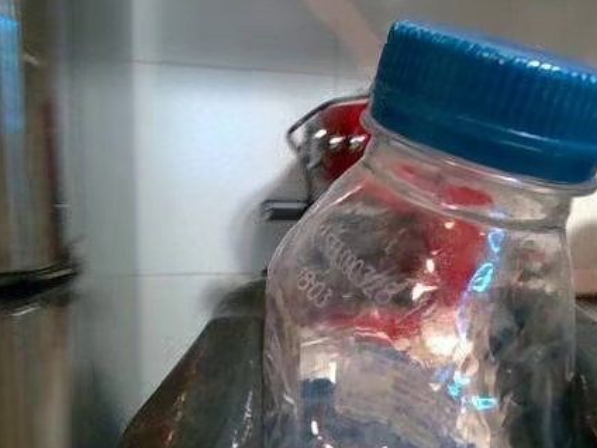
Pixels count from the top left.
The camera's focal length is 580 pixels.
depth from camera for the point at (387, 123)
A rough figure will do. Reply in plain English. Answer: The distance from the camera to the point at (387, 123) is 70 mm.
depth of the blue cap @ (496, 96)
A rough figure will do. Reply in plain English. Answer: From the look of it, the blue cap @ (496, 96) is 60 mm from the camera.
Let me know the depth of the point at (247, 338). A rough figure will do. Reply in plain English. Answer: From the lens, the point at (247, 338) is about 76 mm away.
Compute the depth of the point at (468, 89) in camera coordinates. A rough figure will do. Reply in plain English. Answer: The point at (468, 89) appears at a camera distance of 61 mm.
How far into the scene is the point at (341, 264), counting from the camera? A rough figure will do. Reply in plain English. Answer: The picture puts the point at (341, 264) at a depth of 77 mm.
Range to the point at (127, 79)? A rough figure will do. Reply in plain English. Answer: From the look of it, the point at (127, 79) is 762 mm from the camera.
What distance is the point at (380, 114) from the camera at? A rough figure will do. Reply in plain English. Answer: The camera sees the point at (380, 114) at a depth of 71 mm.
What depth does the camera see the point at (420, 55) at? A rough figure will do. Reply in plain English. Answer: The range from the camera to the point at (420, 55) is 64 mm.
